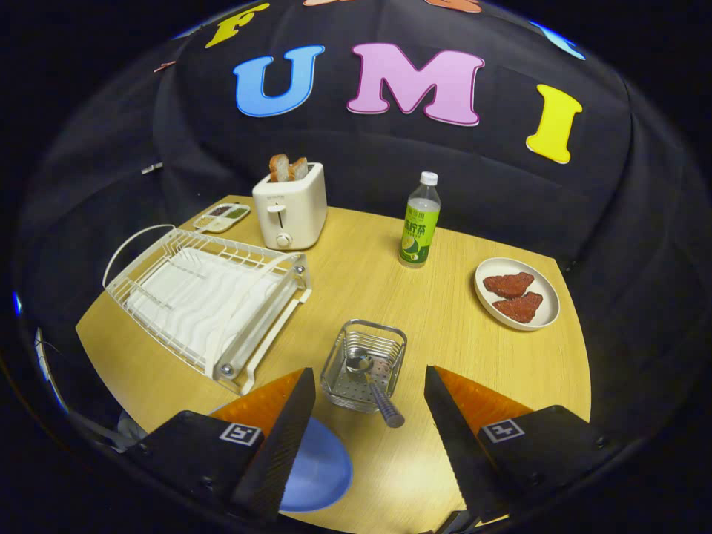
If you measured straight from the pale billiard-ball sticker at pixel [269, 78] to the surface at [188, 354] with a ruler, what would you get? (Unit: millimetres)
Not in frame
how far away is the white toaster from the camera in this shot
(Unit: millimetres)
448
Find any basket and give the pixel.
[366, 363]
Find a small tray. Give the pixel, then the depth in millimetres.
[222, 217], 637 millimeters
